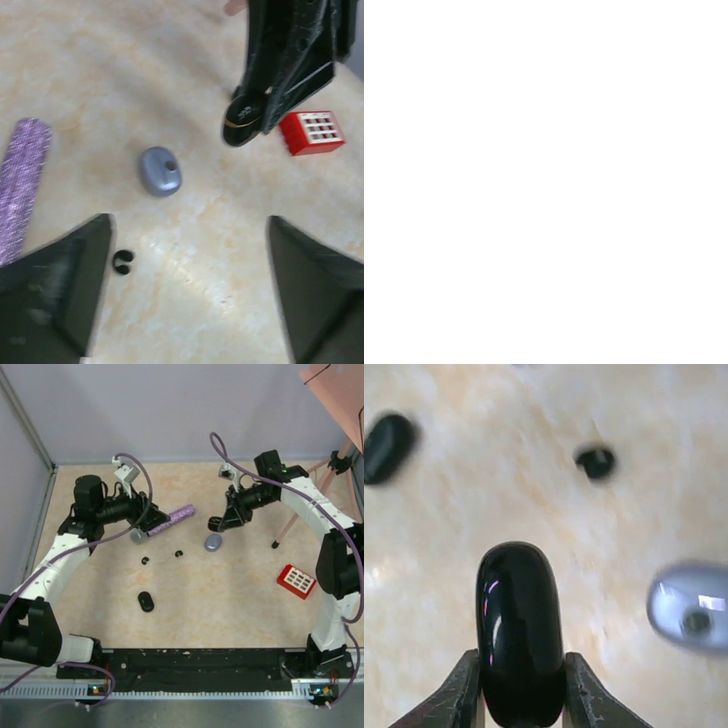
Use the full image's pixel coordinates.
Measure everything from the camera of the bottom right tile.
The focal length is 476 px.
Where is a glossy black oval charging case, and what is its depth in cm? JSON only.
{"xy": [517, 628], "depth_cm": 12.2}
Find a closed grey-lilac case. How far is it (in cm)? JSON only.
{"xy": [707, 606], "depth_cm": 24.8}
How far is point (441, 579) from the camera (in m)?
0.370
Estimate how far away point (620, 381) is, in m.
0.308
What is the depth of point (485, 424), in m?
0.358
